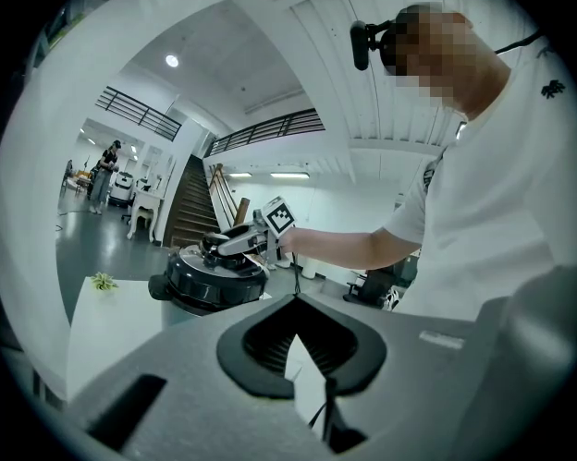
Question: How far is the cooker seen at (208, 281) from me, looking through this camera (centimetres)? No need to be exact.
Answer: 23 cm

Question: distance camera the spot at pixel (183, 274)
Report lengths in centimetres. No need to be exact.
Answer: 22 cm

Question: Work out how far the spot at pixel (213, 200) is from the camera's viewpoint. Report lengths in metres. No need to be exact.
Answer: 3.75 m

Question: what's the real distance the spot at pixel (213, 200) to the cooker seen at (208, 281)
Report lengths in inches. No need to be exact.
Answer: 165 in

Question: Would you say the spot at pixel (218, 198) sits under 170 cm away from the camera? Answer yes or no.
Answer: no

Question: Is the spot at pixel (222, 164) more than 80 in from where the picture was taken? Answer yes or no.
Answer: yes

